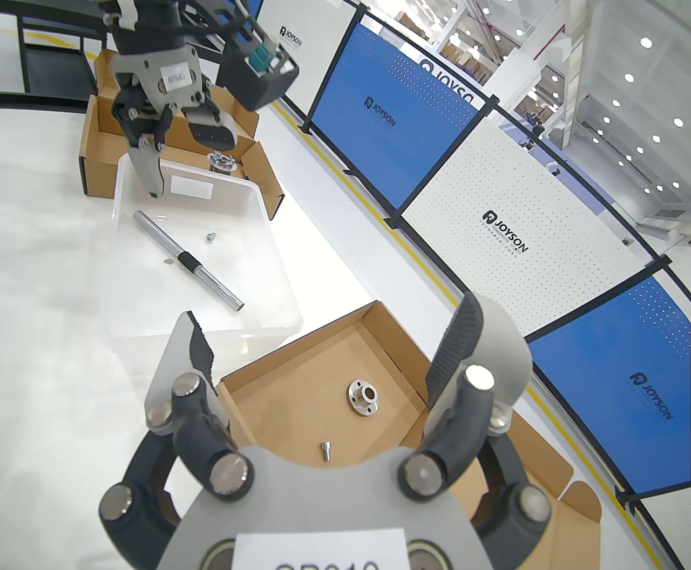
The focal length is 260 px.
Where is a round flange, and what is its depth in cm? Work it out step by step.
Position in the image: (364, 397)
Endpoints: (348, 401), (377, 394)
Size in the image = sqrt((377 - 348)^2 + (401 - 394)^2) = 30 px
Real size: about 4.6 cm
Depth = focal length * real size / size in the image = 260 * 4.6 / 30 = 39.9 cm
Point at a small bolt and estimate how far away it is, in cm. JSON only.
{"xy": [326, 449], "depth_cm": 31.3}
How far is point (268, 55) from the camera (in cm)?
18.8
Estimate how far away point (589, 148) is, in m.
3.767
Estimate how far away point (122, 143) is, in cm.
49.9
